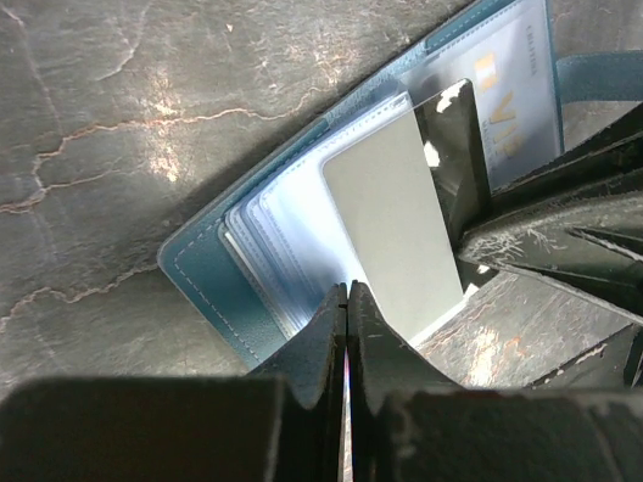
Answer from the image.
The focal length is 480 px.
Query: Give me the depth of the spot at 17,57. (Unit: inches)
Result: 3.7 inches
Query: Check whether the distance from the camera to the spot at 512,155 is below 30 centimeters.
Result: Yes
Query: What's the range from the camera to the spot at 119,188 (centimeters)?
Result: 11.3 centimeters
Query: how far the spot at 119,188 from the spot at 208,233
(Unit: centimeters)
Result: 2.3 centimeters
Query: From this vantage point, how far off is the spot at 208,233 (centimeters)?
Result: 12.2 centimeters
